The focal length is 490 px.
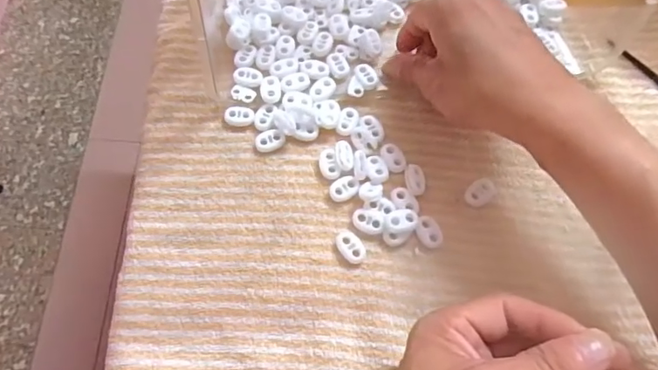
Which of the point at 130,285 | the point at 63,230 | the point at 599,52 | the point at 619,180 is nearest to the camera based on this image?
the point at 619,180

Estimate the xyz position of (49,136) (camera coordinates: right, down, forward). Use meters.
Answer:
(-0.542, -0.092, 0.894)

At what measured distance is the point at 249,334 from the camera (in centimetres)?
31.8

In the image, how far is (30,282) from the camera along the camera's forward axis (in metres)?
0.801

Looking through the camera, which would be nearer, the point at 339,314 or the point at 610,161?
the point at 610,161

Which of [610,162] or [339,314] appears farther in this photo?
[339,314]

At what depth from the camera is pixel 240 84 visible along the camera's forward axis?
0.364m

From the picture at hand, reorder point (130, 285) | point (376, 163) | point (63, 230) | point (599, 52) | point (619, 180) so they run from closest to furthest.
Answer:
point (619, 180)
point (130, 285)
point (376, 163)
point (599, 52)
point (63, 230)

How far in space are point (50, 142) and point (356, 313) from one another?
0.806 meters

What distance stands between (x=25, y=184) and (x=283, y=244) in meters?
0.742

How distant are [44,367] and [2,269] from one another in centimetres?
18.2

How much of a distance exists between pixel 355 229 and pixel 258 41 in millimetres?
162

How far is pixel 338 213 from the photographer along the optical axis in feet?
1.145

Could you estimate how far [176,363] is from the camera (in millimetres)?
306

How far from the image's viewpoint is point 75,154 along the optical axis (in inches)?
34.73

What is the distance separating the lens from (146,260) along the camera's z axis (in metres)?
0.327

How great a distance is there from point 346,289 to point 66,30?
0.960 m

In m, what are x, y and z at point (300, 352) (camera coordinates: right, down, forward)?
(-0.019, 0.104, 0.317)

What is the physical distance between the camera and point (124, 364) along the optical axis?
30.3 cm

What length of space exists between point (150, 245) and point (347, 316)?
14.1 centimetres

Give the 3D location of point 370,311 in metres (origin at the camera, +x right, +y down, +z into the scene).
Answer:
(0.025, 0.081, 0.328)

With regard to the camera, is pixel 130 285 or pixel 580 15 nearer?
pixel 130 285

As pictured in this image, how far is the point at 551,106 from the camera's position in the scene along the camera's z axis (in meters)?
0.279
